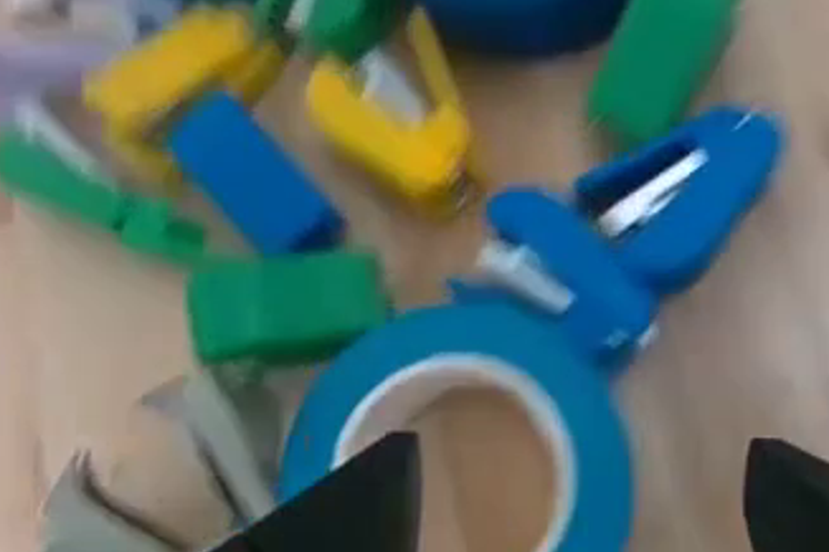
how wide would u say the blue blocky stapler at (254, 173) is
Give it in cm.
The breadth of the blue blocky stapler at (254, 173) is about 1.7 cm.

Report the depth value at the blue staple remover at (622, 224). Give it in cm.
The blue staple remover at (622, 224) has a depth from the camera of 15.5 cm.

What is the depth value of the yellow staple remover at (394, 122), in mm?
From the lens, the yellow staple remover at (394, 122) is about 165 mm away.

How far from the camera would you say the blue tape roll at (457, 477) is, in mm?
In camera coordinates, the blue tape roll at (457, 477) has a depth of 165 mm.

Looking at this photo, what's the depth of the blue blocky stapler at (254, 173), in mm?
Relative to the camera, the blue blocky stapler at (254, 173) sits at a depth of 166 mm.

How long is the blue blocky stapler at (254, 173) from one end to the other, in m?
Measured end to end, the blue blocky stapler at (254, 173) is approximately 0.038 m.

